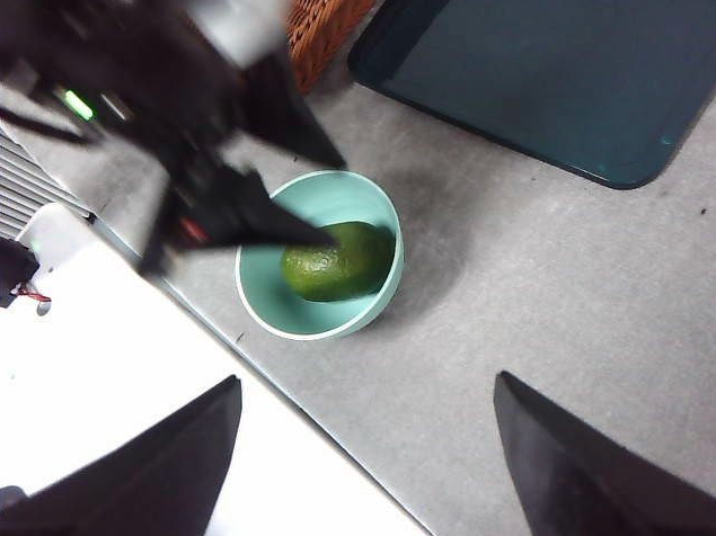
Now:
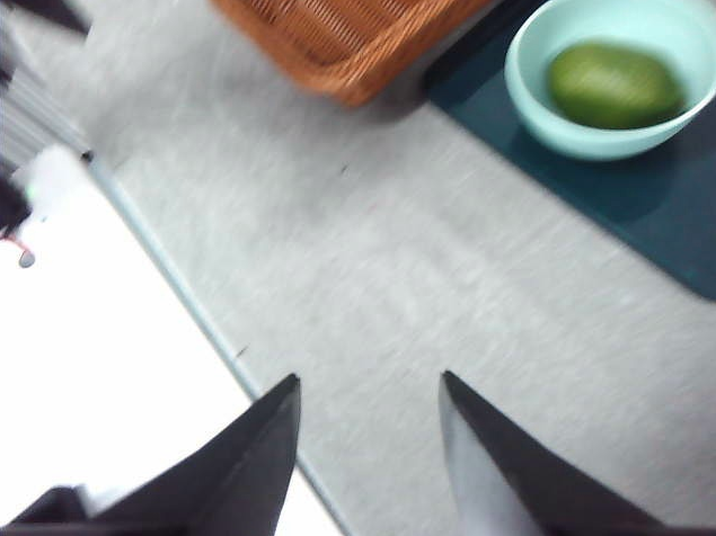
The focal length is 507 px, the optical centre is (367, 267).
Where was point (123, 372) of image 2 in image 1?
[144, 379]
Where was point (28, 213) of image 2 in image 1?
[37, 265]
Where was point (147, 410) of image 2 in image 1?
[170, 406]
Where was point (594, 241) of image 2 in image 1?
[518, 166]
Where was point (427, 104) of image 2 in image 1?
[355, 85]
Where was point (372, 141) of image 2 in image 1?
hidden
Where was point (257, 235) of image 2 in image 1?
hidden
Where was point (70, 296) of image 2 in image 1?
[86, 328]
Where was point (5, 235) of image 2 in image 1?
[20, 292]
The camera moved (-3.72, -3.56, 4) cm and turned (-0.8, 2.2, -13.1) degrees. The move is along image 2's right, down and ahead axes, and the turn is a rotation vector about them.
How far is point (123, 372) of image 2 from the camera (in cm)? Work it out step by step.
Match in image 1: (144, 379)
Lens distortion: small
Without the rotation = (144, 379) rotated by (0.8, -2.2, 13.1) degrees = (102, 317)
Parallax in y = 317 - 372 = -55 px
Pixels from centre = 317 - 267 = 50 px
Depth = (focal length * move down - pixels from centre * move ahead) / parallax = (507 * (-3.56) - 50 * 4) / (-55) = (-1804.92 - 200) / (-55) = -2004.92 / (-55) = 36.5 cm
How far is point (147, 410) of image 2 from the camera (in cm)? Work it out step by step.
Match in image 1: (170, 406)
Lens distortion: small
Without the rotation = (170, 406) rotated by (0.8, -2.2, 13.1) degrees = (122, 350)
Parallax in y = 350 - 410 = -60 px
Pixels from centre = 350 - 267 = 83 px
Depth = (focal length * move down - pixels from centre * move ahead) / parallax = (507 * (-3.56) - 83 * 4) / (-60) = (-1804.92 - 332) / (-60) = -2136.92 / (-60) = 35.6 cm
